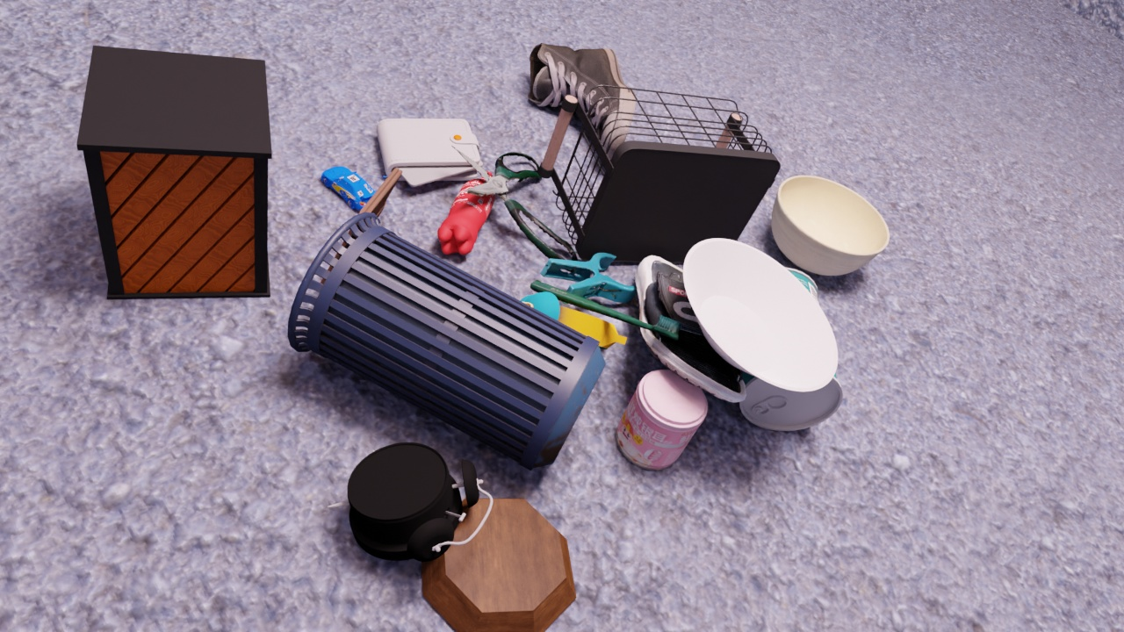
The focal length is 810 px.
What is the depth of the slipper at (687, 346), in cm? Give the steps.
Edge pixels: (647, 256), (730, 402)
Actual span across the view: about 17.2 cm
Apparent span = sqrt((730 - 647)^2 + (402 - 256)^2) = 168 px
Distance = focal length * actual span / apparent span = 810 * 17.2 / 168 = 82.9 cm
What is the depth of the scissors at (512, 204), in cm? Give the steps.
Edge pixels: (483, 181), (576, 255)
Actual span across the view: about 13.9 cm
Apparent span = sqrt((576 - 483)^2 + (255 - 181)^2) = 119 px
Distance = focal length * actual span / apparent span = 810 * 13.9 / 119 = 94.6 cm
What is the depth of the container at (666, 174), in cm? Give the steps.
Edge pixels: (555, 170), (779, 170)
Actual span across the view: about 26.3 cm
Apparent span = 779 - 555 = 224 px
Distance = focal length * actual span / apparent span = 810 * 26.3 / 224 = 95.1 cm
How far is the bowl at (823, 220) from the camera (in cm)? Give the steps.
Edge pixels: (770, 228), (888, 228)
Actual span across the view: about 15.2 cm
Apparent span = 888 - 770 = 118 px
Distance = focal length * actual span / apparent span = 810 * 15.2 / 118 = 104.3 cm
